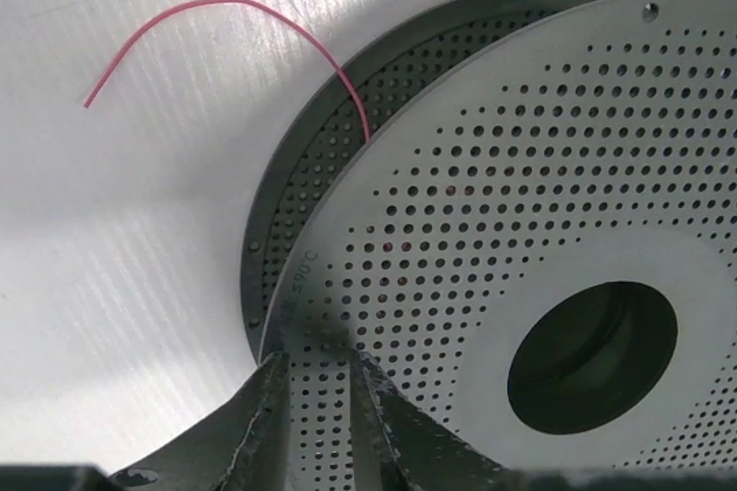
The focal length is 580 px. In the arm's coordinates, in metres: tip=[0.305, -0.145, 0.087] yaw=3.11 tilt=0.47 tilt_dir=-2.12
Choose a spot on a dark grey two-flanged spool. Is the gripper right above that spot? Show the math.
Dark grey two-flanged spool: at (652, 148)
Spot straight below the gripper: (313, 347)
Gap right in the image: about 0.095 m
Gap up in the image: about 0.052 m
Image right, in the arm's axes = (cos(yaw), sin(yaw)) = (cos(3.11), sin(3.11)) = (-1.000, 0.032)
Image up, in the arm's axes = (-sin(yaw), cos(yaw)) = (-0.032, -1.000)
Move = gap right * image right + gap up * image up = 0.095 * (-1.000, 0.032) + 0.052 * (-0.032, -1.000) = (-0.097, -0.049) m
Goal = tip + move = (0.305, -0.145) + (-0.097, -0.049) = (0.208, -0.194) m
Distance to move = sqrt((-0.097)^2 + (-0.049)^2) = 0.109 m
Lined up (within 0.02 m)? 0.109 >= 0.02, so no
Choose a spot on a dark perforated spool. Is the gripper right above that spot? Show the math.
Dark perforated spool: at (439, 38)
Spot straight below the gripper: (313, 347)
Gap right in the image: about 0.055 m
Gap up in the image: about 0.078 m
Image right, in the arm's axes = (cos(yaw), sin(yaw)) = (cos(3.11), sin(3.11)) = (-1.000, 0.032)
Image up, in the arm's axes = (-sin(yaw), cos(yaw)) = (-0.032, -1.000)
Move = gap right * image right + gap up * image up = 0.055 * (-1.000, 0.032) + 0.078 * (-0.032, -1.000) = (-0.057, -0.076) m
Goal = tip + move = (0.305, -0.145) + (-0.057, -0.076) = (0.248, -0.221) m
Distance to move = sqrt((-0.057)^2 + (-0.076)^2) = 0.095 m
Lined up (within 0.02 m)? 0.095 >= 0.02, so no
